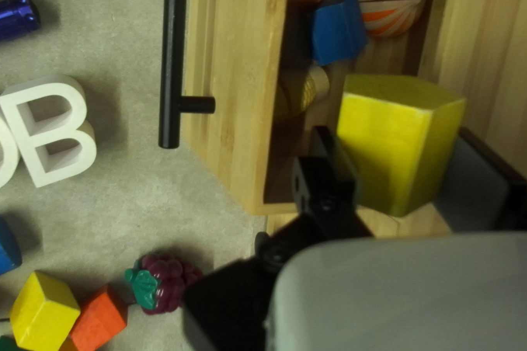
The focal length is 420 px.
If you faced the camera, which of your ears, right or left, would be farther from the yellow block near (401, 114)?
Answer: right
Does the yellow block near (401, 114) appear somewhere other than right of the photo's centre?
Answer: no
